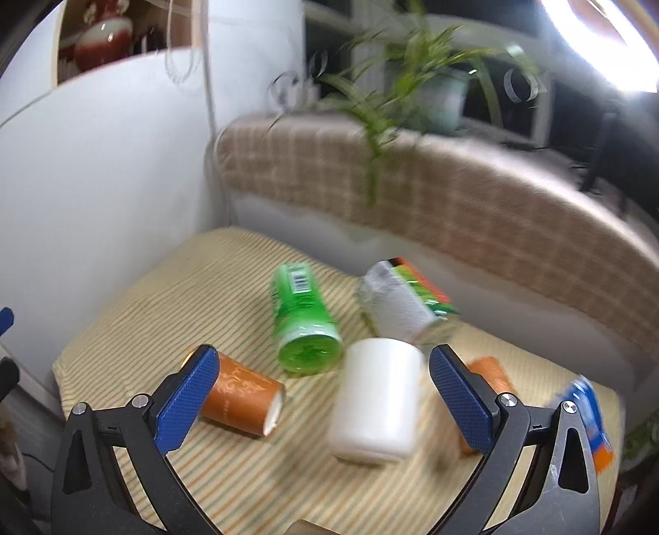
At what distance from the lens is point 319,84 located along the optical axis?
0.505m

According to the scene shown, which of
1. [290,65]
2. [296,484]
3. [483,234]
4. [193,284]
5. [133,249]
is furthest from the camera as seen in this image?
[290,65]

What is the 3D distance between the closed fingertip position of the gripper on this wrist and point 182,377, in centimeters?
7.5

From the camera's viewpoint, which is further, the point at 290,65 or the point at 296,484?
the point at 290,65

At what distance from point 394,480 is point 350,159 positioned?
14.42 inches

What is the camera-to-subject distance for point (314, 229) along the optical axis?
0.427 metres

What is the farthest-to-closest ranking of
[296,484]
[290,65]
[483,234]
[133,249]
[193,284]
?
1. [290,65]
2. [133,249]
3. [193,284]
4. [483,234]
5. [296,484]

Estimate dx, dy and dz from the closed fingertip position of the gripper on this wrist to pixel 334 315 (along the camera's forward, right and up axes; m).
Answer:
(0.182, 0.011, -0.016)

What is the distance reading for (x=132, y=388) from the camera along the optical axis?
21.4 cm

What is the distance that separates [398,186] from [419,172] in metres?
0.035

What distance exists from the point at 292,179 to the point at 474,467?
45.5 centimetres

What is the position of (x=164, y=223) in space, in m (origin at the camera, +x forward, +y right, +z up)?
(0.430, -0.324, 0.100)

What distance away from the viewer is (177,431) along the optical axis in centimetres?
6.4

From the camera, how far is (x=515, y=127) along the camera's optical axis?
62.9 centimetres

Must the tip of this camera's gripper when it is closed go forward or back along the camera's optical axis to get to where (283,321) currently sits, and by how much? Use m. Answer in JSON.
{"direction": "forward", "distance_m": 0.103}

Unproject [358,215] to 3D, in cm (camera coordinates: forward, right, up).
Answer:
(35.7, 4.8, 8.4)

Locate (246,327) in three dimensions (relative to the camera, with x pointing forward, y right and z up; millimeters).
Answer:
(296, -96, -66)

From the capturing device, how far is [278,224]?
0.473m

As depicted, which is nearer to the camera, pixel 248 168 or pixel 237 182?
pixel 248 168

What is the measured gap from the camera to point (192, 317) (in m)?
0.304

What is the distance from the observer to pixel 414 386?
0.581 ft

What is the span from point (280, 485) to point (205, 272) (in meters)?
0.322

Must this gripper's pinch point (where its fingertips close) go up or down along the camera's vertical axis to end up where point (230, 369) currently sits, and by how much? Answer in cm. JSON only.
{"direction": "down", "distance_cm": 4.4}

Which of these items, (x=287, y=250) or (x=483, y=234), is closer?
(x=483, y=234)

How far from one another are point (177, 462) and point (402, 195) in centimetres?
39.6

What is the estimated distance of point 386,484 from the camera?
159 millimetres

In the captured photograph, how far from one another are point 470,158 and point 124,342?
496mm
